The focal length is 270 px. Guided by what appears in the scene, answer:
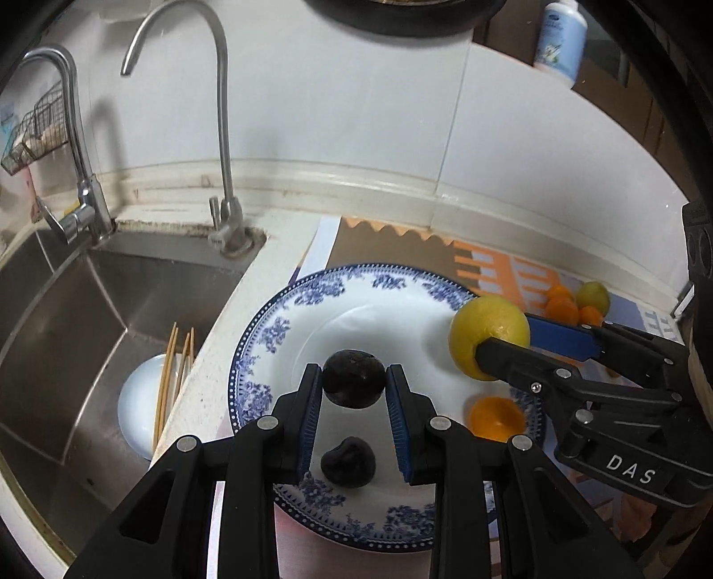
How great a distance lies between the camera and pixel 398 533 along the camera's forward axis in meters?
0.099

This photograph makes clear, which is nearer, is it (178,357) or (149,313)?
(178,357)

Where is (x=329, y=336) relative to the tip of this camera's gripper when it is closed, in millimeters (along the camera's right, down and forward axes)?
(-17, -11, 63)

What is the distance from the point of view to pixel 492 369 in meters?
0.117

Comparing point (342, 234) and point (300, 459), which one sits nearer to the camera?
point (300, 459)

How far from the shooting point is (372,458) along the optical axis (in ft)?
0.404

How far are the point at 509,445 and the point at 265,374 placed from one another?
0.457 feet

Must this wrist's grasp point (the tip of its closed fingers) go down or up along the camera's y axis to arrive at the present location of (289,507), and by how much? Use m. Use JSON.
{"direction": "down", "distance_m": 0.065}

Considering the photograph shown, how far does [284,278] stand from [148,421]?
0.251 metres

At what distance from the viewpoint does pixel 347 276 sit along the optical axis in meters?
0.229

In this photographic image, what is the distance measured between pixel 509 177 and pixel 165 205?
481 mm

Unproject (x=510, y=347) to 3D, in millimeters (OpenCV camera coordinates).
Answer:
(72, 20, 109)

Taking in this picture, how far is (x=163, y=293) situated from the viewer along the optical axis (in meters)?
0.304

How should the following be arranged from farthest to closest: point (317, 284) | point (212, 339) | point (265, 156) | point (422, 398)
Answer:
point (265, 156) > point (317, 284) > point (212, 339) > point (422, 398)

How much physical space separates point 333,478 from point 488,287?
234mm

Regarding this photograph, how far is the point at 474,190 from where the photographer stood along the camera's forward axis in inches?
11.64

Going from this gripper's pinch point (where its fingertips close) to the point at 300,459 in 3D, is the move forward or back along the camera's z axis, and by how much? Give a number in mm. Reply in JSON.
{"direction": "back", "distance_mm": 64}

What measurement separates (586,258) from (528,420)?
0.323 metres

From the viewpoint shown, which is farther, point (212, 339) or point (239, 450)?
point (212, 339)

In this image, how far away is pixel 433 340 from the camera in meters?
0.202

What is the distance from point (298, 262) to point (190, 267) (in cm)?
13.0

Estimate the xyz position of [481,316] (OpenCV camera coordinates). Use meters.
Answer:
(0.064, 0.007, 0.127)

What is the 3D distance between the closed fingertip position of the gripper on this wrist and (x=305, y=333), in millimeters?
70

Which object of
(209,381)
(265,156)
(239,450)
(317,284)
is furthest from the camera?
(265,156)

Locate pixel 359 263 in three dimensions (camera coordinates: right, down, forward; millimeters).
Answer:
(6, -35, 240)

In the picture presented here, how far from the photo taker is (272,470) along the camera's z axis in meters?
0.062

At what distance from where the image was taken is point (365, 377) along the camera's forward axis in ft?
0.371
